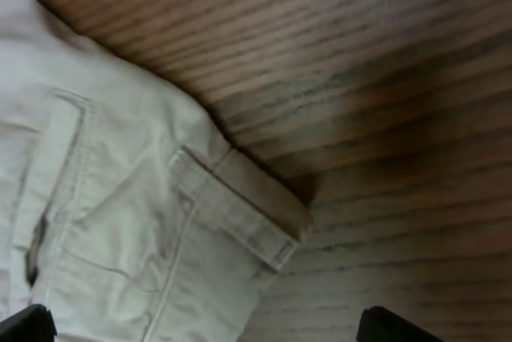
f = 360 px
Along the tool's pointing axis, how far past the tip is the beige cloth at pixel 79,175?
7.6 centimeters
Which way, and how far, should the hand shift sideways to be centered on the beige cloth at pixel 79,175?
5.7 centimeters left
